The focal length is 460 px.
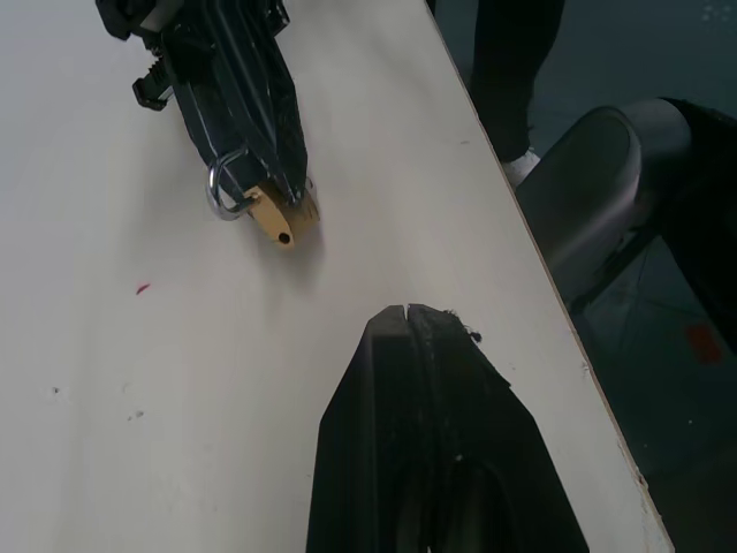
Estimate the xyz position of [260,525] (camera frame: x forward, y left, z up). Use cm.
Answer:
(14.3, 3.4, -7.9)

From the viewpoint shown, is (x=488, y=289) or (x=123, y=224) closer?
(x=488, y=289)

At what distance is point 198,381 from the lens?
17.2 cm

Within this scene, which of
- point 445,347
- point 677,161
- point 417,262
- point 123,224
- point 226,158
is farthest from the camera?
point 677,161

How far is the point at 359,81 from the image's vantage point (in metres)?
0.238

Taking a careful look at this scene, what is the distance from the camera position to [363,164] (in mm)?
209

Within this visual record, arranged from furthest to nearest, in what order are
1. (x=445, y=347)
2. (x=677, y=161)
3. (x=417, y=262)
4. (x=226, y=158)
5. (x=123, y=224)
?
1. (x=677, y=161)
2. (x=123, y=224)
3. (x=417, y=262)
4. (x=226, y=158)
5. (x=445, y=347)

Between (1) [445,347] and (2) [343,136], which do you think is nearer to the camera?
(1) [445,347]

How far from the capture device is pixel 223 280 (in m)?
0.194

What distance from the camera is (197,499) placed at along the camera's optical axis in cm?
15.1

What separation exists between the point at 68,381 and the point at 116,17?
141 millimetres

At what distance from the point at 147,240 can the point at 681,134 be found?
0.339 metres

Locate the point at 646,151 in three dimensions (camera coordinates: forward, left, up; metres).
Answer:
(0.299, -0.186, 0.085)

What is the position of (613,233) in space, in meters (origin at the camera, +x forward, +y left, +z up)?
(0.324, -0.176, 0.032)

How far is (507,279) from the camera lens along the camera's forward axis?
0.168 meters

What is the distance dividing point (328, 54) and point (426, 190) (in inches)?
4.59

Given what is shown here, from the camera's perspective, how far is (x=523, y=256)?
0.171m

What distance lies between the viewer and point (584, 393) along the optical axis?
14.3cm

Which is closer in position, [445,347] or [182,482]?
[445,347]

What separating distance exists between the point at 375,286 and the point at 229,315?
61mm

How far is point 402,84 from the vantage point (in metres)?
0.230

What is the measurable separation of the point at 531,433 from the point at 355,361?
0.029m

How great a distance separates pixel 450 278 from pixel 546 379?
4.9cm
